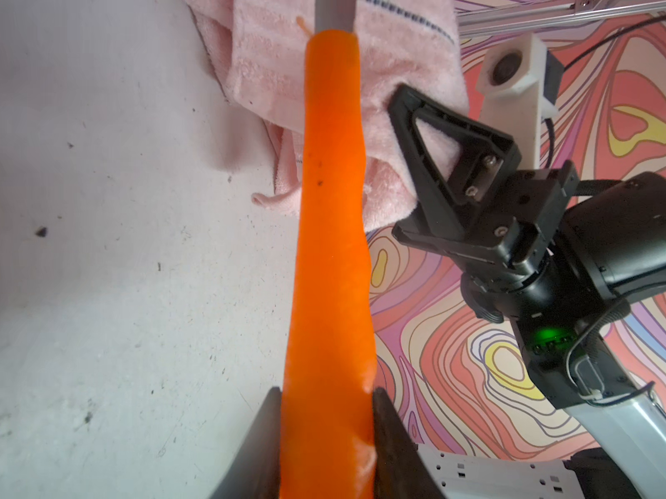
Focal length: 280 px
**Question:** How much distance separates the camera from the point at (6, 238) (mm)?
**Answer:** That's 86 mm.

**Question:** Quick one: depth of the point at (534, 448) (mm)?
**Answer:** Looks like 667 mm.

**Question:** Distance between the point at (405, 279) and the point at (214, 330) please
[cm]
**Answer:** It's about 58.6 cm.

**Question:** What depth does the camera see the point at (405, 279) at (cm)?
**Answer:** Depth: 71.1 cm.

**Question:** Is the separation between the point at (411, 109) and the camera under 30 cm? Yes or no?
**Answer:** Yes.

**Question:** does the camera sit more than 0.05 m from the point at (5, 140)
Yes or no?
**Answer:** Yes.

